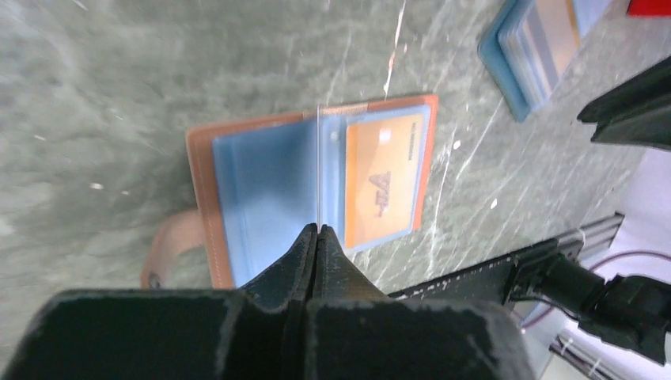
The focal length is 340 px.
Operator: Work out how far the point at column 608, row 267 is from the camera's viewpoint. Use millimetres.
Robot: Around 673 mm.
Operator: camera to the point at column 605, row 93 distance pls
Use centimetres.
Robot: Around 17 cm.
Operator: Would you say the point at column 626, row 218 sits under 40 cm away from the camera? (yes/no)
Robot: No.
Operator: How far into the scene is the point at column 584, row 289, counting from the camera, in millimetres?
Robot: Around 429 mm.
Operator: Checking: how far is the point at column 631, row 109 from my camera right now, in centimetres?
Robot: Around 16 cm.
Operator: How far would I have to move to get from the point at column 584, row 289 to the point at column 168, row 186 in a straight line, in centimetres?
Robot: Around 49 cm.
